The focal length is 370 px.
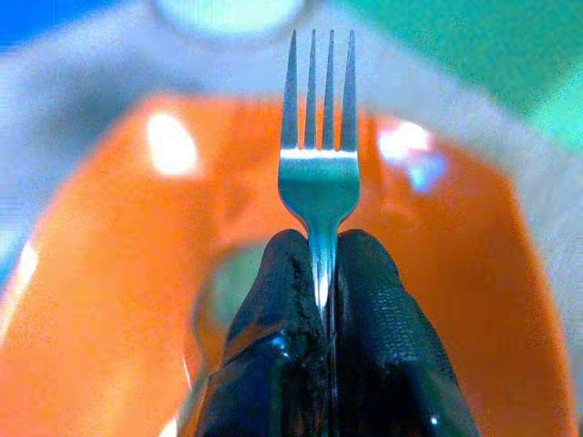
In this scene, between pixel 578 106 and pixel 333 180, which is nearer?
pixel 333 180

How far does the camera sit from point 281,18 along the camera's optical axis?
260 millimetres

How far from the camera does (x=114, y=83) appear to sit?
23.8cm

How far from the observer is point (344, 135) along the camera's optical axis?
0.390 feet

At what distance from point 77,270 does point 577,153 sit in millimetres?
260

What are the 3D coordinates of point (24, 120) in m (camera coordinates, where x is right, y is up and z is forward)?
(-0.162, 0.059, 0.224)

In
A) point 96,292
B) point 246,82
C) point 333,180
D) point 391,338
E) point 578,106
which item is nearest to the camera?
point 391,338

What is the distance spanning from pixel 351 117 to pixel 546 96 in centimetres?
14.9

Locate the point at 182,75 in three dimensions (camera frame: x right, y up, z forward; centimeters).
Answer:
(-7.2, 9.3, 24.3)

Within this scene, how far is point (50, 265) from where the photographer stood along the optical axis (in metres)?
0.137

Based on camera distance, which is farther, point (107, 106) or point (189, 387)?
point (107, 106)

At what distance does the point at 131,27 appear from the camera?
0.848 feet

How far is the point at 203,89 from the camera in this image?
23.7 centimetres

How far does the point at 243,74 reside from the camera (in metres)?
0.245

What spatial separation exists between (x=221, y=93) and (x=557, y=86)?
19.1 centimetres

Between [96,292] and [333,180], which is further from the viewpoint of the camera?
[96,292]

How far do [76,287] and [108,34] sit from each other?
0.648 ft

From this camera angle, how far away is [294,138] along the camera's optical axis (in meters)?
0.118

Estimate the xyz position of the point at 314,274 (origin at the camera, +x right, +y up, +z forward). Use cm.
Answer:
(0.5, -1.3, 8.6)

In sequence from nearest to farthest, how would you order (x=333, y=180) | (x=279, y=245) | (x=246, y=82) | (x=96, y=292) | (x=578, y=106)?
(x=279, y=245)
(x=333, y=180)
(x=96, y=292)
(x=578, y=106)
(x=246, y=82)

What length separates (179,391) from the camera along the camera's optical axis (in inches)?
5.92

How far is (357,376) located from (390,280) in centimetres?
1.9

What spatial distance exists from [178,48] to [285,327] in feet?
0.798
